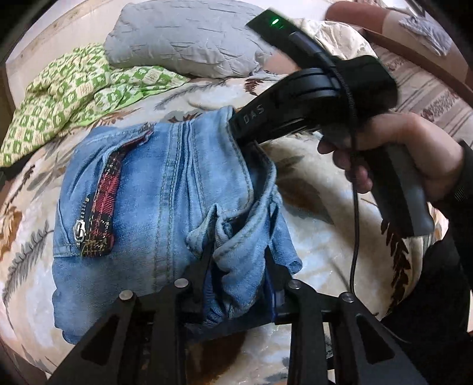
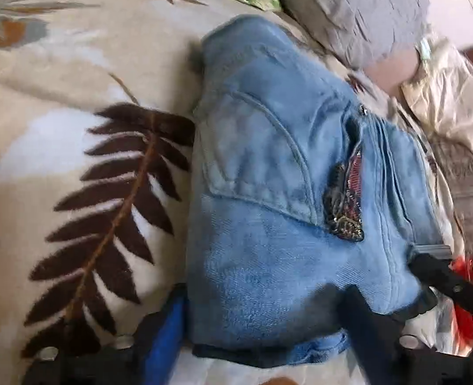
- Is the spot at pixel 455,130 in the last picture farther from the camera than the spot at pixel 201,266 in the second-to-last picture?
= Yes
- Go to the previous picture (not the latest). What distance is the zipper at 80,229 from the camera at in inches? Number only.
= 3.5
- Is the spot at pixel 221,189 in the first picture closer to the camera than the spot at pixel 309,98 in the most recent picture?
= Yes
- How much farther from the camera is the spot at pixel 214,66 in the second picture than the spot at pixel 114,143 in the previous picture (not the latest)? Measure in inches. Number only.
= 1.2
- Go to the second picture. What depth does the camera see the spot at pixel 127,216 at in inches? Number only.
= 4.7
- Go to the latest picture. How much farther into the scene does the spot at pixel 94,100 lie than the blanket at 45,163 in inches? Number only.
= 1.2
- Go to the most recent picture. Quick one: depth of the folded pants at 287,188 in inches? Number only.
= 4.4
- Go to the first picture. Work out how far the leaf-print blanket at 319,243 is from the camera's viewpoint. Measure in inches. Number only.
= 6.2
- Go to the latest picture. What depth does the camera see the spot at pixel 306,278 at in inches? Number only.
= 4.0
